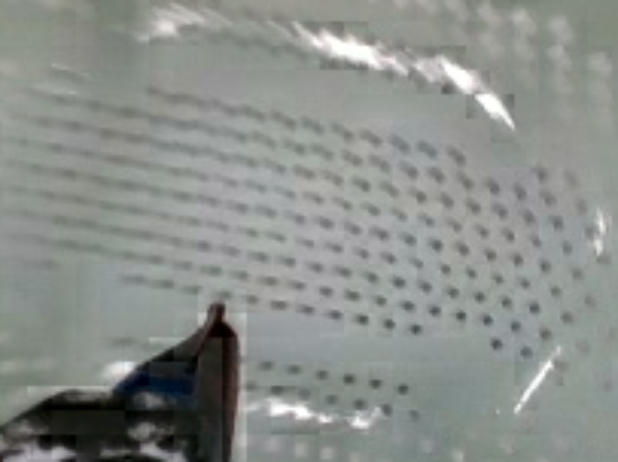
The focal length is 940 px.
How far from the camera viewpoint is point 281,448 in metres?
0.255

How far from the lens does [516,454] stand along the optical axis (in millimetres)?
260

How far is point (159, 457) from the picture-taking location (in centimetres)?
10.7

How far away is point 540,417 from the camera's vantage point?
0.261m

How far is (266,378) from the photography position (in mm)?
253

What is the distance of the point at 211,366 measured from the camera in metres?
0.137
